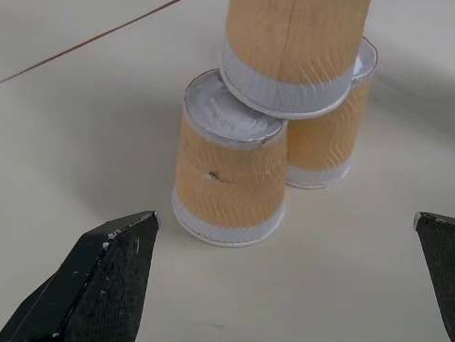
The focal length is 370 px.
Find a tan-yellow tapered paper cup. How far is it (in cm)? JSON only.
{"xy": [295, 20], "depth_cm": 15.0}
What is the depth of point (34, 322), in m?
0.057
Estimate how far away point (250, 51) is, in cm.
16.6
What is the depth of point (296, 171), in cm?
25.5
